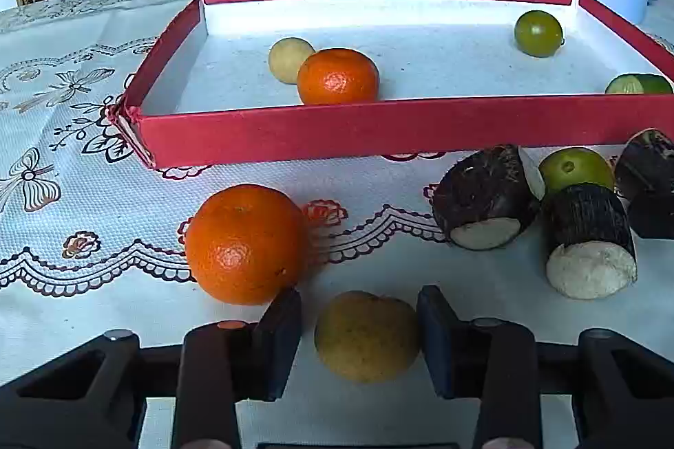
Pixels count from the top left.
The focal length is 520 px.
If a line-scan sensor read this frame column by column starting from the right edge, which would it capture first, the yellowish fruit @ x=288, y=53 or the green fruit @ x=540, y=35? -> The green fruit
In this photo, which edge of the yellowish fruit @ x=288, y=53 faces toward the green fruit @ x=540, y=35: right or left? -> Right
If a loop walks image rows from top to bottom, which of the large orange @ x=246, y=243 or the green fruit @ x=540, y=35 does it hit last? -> The large orange
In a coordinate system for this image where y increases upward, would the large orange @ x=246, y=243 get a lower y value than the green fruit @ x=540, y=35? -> Yes
